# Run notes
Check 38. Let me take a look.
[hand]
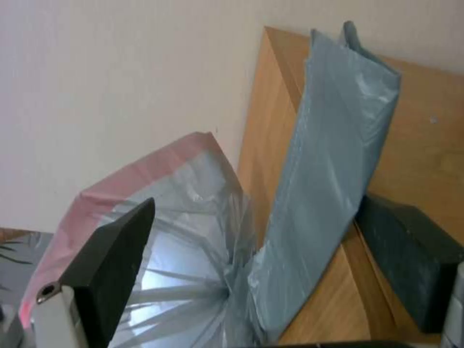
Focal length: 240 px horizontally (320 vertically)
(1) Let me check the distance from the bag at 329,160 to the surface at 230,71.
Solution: The surface at 230,71 lies at a distance from the bag at 329,160 of about 30.3 cm.
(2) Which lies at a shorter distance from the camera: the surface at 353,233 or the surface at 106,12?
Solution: The surface at 353,233 and the surface at 106,12 differ in depth, and the closer of them is the surface at 353,233.
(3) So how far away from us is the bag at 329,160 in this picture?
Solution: Along the camera's viewing axis, the bag at 329,160 is 12.5 cm out.
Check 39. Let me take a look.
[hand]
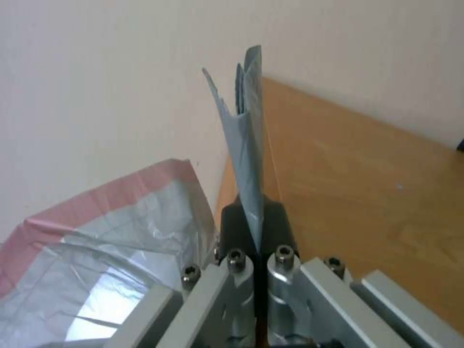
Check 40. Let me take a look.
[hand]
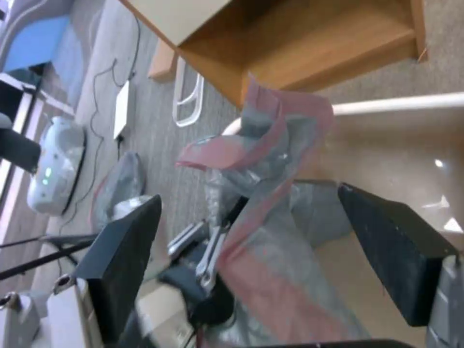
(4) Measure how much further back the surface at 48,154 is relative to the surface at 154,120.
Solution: The camera's distance to the surface at 48,154 is greater than its distance to the surface at 154,120 by 48.0 cm.
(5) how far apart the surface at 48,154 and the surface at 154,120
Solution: The surface at 48,154 and the surface at 154,120 are 99.9 cm apart.
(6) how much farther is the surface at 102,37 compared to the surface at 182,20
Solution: The camera's distance to the surface at 102,37 is greater than its distance to the surface at 182,20 by 148.8 cm.
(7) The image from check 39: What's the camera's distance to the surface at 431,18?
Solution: The surface at 431,18 lies at roughly 36.1 cm from the camera.
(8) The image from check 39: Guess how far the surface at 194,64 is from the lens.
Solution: Relative to the camera, the surface at 194,64 sits at a depth of 37.1 cm.
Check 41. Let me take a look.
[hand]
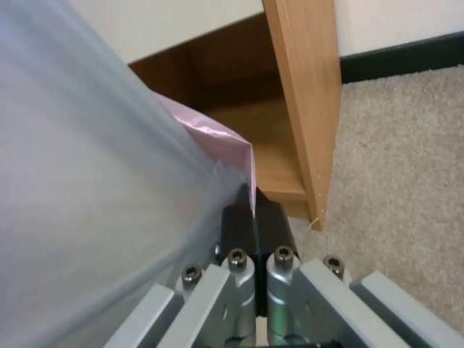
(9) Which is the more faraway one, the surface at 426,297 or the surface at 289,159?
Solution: As for the surface at 426,297 and the surface at 289,159, the farther away is the surface at 289,159.
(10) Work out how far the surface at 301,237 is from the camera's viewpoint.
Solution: The surface at 301,237 has a depth from the camera of 40.8 cm.
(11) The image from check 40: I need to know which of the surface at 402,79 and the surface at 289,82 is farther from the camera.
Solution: In terms of distance to the camera, between the surface at 402,79 and the surface at 289,82 the larger belongs to the surface at 289,82.
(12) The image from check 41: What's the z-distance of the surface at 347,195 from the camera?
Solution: In camera coordinates, the surface at 347,195 has a depth of 41.5 cm.
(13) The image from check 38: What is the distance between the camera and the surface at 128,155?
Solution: The image puts the surface at 128,155 at a depth of 45.9 cm.
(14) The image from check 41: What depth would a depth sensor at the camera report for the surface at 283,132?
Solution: The surface at 283,132 has a depth from the camera of 46.2 cm.
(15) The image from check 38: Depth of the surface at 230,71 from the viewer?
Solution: The camera sees the surface at 230,71 at a depth of 39.6 cm.
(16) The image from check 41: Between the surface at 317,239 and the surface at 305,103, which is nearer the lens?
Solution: Of the two, the surface at 305,103 and the surface at 317,239, the one nearest the camera is the surface at 305,103.
